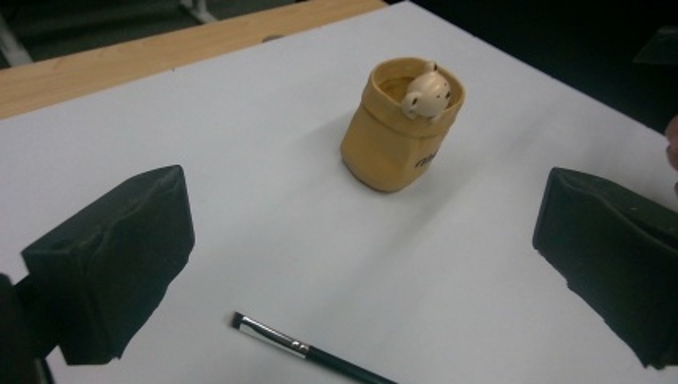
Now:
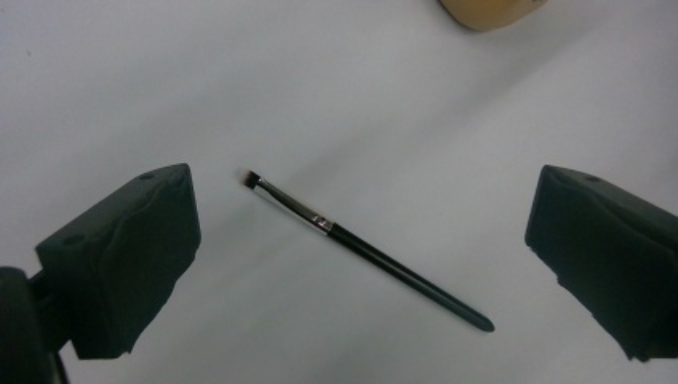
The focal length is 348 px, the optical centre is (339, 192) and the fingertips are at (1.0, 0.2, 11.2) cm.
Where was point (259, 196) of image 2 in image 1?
[244, 333]
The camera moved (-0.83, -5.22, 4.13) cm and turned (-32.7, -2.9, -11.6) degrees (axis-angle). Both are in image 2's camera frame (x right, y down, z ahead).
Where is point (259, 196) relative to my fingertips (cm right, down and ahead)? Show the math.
Same point in image 1: (244, 333)
Lens distortion: small
Corrected for the turn = (244, 333) rotated by (32.7, 2.9, 11.6) degrees = (262, 108)
Disparity in y = 108 − 196 = -88 px
Pixels from centre = 108 − 192 = -84 px
Depth = (focal length × move down − pixels from centre × move ahead) ÷ disparity = (348 × (-5.22) − (-84) × 4.13) ÷ (-88) = (-1816.56 − (-346.92)) ÷ (-88) = -1469.64 ÷ (-88) = 16.7 cm
Right of the camera = (x − centre x) × depth ÷ focal length = (259 − 339) × 16.7 ÷ 348 = -3.8 cm
Down from the camera = (y − centre y) × depth ÷ focal length = (196 − 192) × 16.7 ÷ 348 = 0.2 cm
From the fingertips = (right, down, depth) − fingertips = (-3.8, 0.2, 16.7) − (1.0, 0.2, 11.2) = (-4.8, 0.0, 5.5) cm
Between the fingers? no
